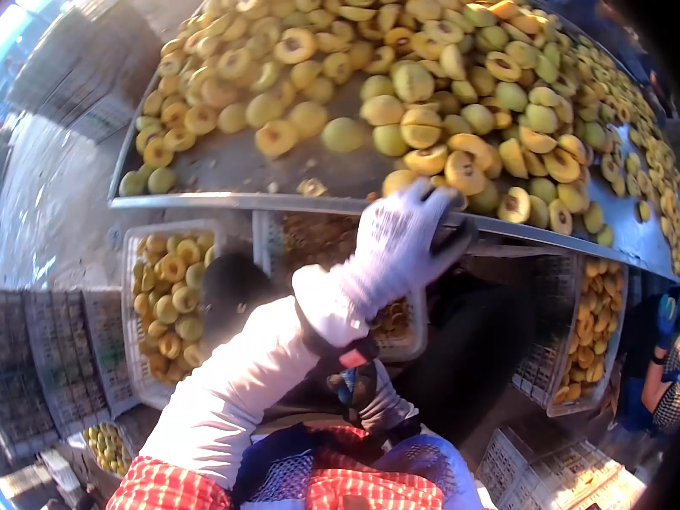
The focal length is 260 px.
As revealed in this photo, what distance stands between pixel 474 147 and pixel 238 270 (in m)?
0.441

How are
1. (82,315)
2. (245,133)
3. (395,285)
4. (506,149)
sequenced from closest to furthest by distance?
1. (395,285)
2. (506,149)
3. (245,133)
4. (82,315)

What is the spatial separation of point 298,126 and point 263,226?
24.5 cm

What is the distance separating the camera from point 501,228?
13.82 inches

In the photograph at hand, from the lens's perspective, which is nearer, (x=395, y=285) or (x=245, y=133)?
(x=395, y=285)

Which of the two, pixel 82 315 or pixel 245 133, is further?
pixel 82 315

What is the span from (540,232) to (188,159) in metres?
0.689

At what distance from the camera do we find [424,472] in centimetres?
22.8

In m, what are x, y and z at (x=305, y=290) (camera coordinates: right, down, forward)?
(-0.032, 0.034, 0.244)

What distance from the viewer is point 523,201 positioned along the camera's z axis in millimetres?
338

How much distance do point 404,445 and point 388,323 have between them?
0.395 metres

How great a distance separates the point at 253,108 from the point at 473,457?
1284 millimetres

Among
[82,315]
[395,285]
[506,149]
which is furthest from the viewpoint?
[82,315]

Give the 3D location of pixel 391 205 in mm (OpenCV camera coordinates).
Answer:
(47, -45, 232)

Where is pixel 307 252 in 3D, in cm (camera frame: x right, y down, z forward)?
(-8.5, -0.8, 68.3)

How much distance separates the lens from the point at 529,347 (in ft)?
2.128

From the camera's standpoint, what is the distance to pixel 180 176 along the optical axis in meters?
0.431

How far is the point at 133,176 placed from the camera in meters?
0.403

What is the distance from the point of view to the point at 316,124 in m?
0.403

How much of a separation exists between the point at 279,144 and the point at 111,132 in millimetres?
1364

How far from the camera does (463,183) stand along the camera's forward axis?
33.1cm

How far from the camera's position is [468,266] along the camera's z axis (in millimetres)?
716

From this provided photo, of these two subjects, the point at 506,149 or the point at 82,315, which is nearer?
the point at 506,149
